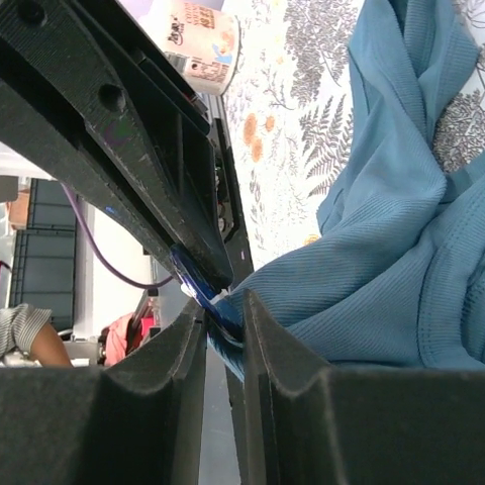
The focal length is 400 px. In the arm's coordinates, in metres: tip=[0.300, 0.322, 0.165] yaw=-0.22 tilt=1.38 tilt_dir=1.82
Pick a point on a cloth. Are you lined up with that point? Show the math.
Cloth: at (418, 272)
Going straight down, the gripper lands at: (456, 303)
Gap right in the image ≈ -0.005 m
Gap up in the image ≈ 0.015 m
Image right, in the arm's axes = (cos(yaw), sin(yaw)) = (cos(-0.22), sin(-0.22)) = (0.976, -0.218)
Image up, in the arm's axes = (-sin(yaw), cos(yaw)) = (0.218, 0.976)
Move = gap right × image right + gap up × image up = -0.005 × (0.976, -0.218) + 0.015 × (0.218, 0.976) = (-0.002, 0.016) m
Target = tip + move = (0.300, 0.322) + (-0.002, 0.016) = (0.298, 0.338) m
Distance to move = √((-0.002)² + 0.016²) = 0.016 m
Lined up (within 0.02 m)? 0.016 < 0.02, so yes
